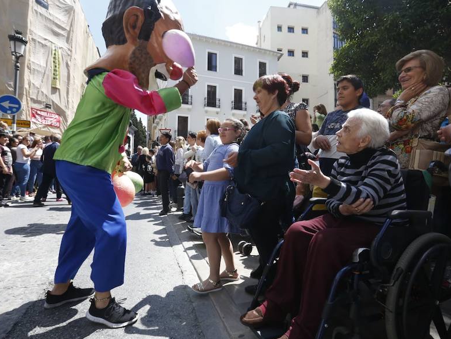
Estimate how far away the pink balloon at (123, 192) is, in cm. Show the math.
Edge pixels: (117, 173), (129, 203)
Real size ≈ 31.8 cm
Size in pixels = √((129 − 117)² + (203 − 173)²) = 32 px
Focal length ≈ 300 px
Distance from the camera = focal length × real size / size in pixels = 300 × 31.8 / 32 = 298.1 cm
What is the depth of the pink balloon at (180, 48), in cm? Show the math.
Edge pixels: (181, 30), (181, 66)
Real size ≈ 26.6 cm
Size in pixels = 66 − 30 = 36 px
Distance from the camera = focal length × real size / size in pixels = 300 × 26.6 / 36 = 221.7 cm
